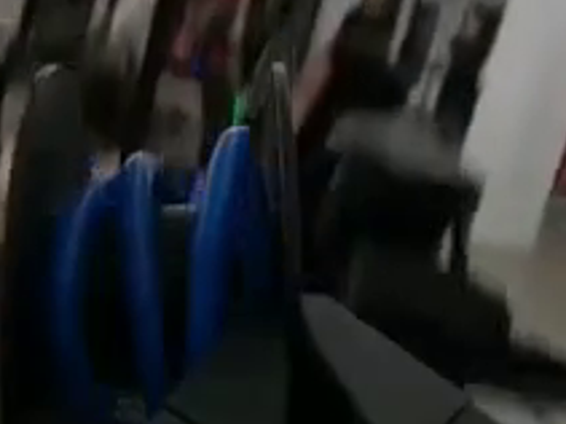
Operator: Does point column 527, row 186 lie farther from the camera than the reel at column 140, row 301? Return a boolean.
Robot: True
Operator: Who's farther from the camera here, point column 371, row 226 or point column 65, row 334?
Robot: Point column 371, row 226
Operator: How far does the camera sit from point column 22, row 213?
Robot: 11.2 cm
